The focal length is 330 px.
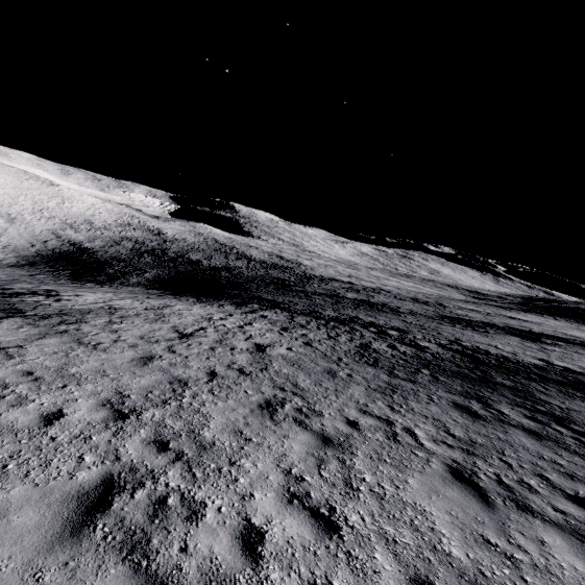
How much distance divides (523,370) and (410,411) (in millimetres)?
9497

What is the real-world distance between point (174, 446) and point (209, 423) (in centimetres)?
103

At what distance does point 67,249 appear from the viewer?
231 feet

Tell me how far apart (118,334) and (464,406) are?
11842 mm

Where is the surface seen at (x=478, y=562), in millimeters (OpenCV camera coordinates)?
(2303, 3347, 4187)

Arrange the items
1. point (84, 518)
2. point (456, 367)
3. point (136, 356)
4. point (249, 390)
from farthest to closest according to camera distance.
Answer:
point (456, 367) > point (136, 356) > point (249, 390) > point (84, 518)

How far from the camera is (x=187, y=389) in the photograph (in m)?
8.10

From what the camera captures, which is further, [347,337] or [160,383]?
[347,337]

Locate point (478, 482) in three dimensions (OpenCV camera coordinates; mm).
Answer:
(3328, 3401, 6014)

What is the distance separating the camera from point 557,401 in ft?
36.7

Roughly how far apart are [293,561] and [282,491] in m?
1.16

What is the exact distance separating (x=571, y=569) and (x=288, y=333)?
47.1ft

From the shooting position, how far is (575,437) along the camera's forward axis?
855 centimetres

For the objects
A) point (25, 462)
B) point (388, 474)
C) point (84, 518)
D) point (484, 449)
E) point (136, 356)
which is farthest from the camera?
point (136, 356)

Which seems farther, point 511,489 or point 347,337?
point 347,337

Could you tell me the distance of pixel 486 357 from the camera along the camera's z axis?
56.6 ft

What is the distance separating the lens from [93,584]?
315 cm

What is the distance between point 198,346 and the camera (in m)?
12.3

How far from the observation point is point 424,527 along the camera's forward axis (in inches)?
184

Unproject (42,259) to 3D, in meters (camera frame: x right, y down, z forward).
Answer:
(-46.65, -6.19, 62.84)

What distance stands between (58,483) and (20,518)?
0.62 metres

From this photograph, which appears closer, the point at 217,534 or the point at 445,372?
the point at 217,534

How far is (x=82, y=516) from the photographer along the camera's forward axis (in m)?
3.88
